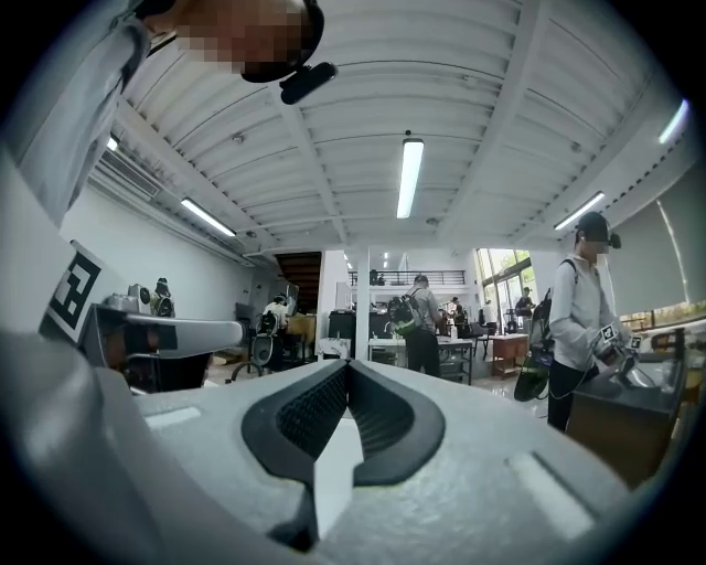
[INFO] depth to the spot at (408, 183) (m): 1.62
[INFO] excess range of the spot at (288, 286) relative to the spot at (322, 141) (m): 2.25
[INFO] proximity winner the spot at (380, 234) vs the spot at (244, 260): spot at (380, 234)
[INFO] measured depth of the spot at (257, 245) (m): 3.78
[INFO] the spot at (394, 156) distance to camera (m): 1.60
